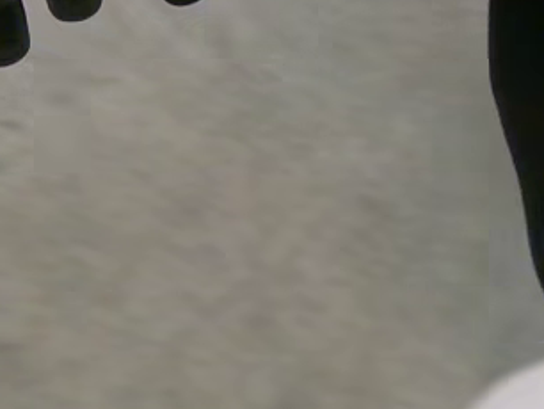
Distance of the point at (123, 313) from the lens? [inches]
Depth: 27.7 inches.
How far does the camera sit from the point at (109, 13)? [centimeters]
88.4 centimeters, roughly.
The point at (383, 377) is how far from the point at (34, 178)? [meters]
That's roughly 0.456 meters.
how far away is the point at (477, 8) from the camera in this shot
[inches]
Around 50.1 inches.
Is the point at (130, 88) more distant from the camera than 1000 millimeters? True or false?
false
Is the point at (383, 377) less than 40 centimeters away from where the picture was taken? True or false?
false
